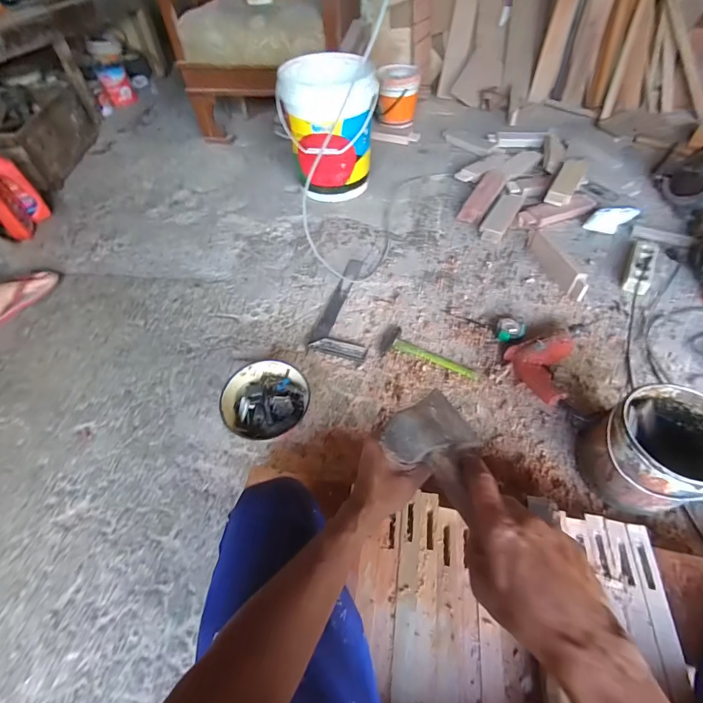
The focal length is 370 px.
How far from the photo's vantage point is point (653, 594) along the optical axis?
1.686ft

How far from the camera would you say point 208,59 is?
1404 mm

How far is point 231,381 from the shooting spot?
80.7 cm

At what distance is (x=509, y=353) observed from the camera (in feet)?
2.895

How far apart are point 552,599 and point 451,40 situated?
7.662ft

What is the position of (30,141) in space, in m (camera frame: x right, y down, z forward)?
(-1.170, -0.765, 1.361)

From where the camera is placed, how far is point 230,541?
455mm

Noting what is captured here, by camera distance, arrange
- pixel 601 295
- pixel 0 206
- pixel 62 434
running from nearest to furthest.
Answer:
pixel 62 434 → pixel 601 295 → pixel 0 206

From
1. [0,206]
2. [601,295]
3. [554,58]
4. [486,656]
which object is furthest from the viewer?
[554,58]

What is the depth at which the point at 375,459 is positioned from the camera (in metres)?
0.421

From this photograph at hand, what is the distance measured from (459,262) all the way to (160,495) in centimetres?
98.4

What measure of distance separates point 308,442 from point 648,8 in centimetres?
221.6

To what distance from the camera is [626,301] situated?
39.10 inches

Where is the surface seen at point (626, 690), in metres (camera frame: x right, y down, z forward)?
(0.166, 0.204, 0.225)

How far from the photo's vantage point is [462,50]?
5.943 ft

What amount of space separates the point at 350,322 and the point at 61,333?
0.782 m

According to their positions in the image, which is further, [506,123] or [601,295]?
[506,123]

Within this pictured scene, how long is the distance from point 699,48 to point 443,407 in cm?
231.3

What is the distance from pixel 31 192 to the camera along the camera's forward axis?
131.0 cm

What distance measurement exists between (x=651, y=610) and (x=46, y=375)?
4.218 ft

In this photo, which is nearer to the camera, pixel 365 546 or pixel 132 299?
pixel 365 546

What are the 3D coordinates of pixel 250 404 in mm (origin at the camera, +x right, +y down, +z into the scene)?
(-216, 113, 797)

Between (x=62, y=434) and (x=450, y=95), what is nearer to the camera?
(x=62, y=434)
